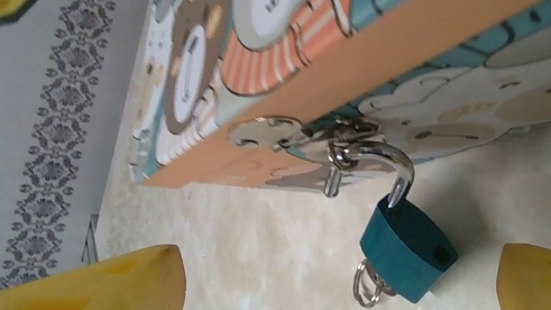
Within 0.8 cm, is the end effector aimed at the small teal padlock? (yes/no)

No

